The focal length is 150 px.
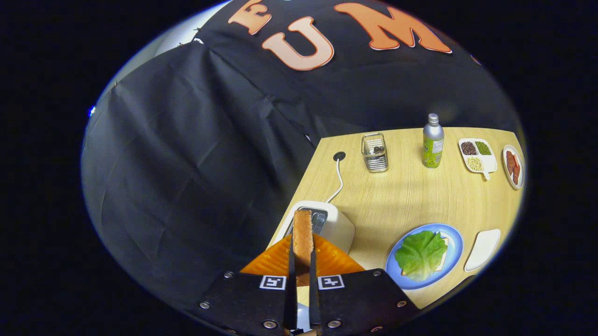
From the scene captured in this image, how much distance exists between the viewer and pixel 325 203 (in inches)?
12.25

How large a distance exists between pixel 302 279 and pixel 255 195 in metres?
0.815

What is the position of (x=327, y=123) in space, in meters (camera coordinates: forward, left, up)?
(0.909, -0.155, 0.365)

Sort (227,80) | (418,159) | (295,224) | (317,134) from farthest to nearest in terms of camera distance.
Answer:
(317,134), (227,80), (418,159), (295,224)

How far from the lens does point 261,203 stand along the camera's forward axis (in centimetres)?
88.7

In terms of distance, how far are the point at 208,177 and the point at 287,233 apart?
1.902 feet

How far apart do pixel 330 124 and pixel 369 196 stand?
646 mm

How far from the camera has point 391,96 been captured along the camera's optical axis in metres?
0.485

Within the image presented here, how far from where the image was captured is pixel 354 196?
470 mm

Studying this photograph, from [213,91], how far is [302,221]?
0.905 metres

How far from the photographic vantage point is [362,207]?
42.8cm

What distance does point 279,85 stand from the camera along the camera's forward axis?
72.7cm

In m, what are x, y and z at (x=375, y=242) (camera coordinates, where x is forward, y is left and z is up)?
(0.331, -0.191, -0.207)

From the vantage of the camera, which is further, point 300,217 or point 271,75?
point 271,75

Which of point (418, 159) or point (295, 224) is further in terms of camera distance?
point (418, 159)

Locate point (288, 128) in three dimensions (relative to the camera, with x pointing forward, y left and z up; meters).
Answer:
(0.937, 0.096, 0.333)

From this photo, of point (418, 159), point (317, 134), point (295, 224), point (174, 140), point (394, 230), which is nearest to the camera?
point (295, 224)

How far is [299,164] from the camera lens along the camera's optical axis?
107.0 cm

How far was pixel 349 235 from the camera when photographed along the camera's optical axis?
0.342m

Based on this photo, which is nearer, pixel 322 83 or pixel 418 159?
pixel 418 159

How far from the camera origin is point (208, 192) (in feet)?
2.175

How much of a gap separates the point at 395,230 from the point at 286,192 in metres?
0.797

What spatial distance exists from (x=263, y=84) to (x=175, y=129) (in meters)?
0.571
